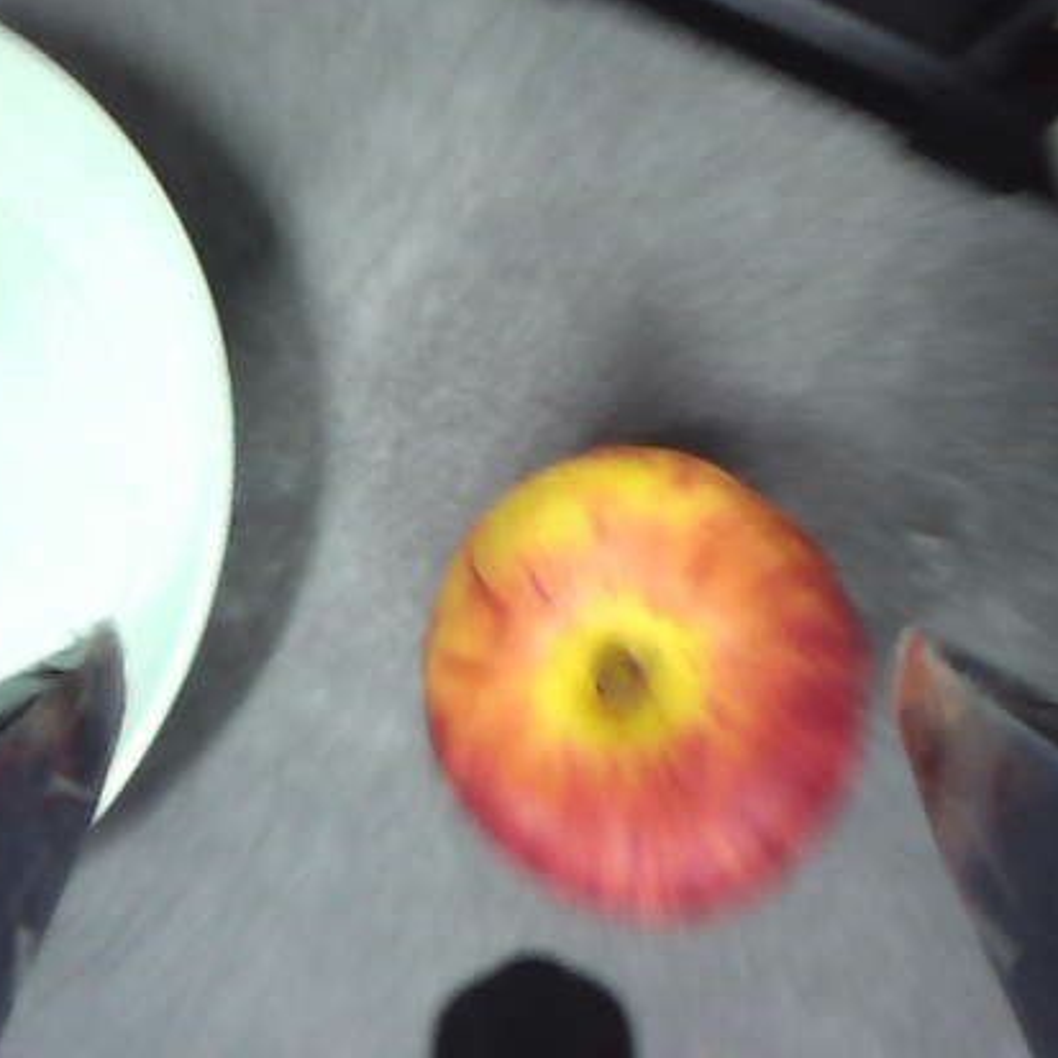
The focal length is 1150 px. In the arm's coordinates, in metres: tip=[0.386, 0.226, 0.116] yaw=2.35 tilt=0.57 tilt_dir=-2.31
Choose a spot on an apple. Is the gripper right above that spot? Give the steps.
Apple: pixel (644, 646)
Where the gripper would land: (520, 665)
Gap right in the picture ~ 0.017 m
Gap up in the picture ~ 0.003 m
Picture right, in the arm's axes = (cos(yaw), sin(yaw)) = (cos(2.35), sin(2.35)) = (-0.703, 0.711)
Picture up, in the arm's axes = (-sin(yaw), cos(yaw)) = (-0.711, -0.703)
Move = gap right * picture right + gap up * picture up = 0.017 * (-0.703, 0.711) + 0.003 * (-0.711, -0.703) = (-0.014, 0.010) m
Goal = tip + move = (0.386, 0.226) + (-0.014, 0.010) = (0.372, 0.236) m
Length of the move = sqrt((-0.014)**2 + 0.010**2) = 0.017 m
Lined up (within 0.02 m)? 0.017 < 0.02, so yes
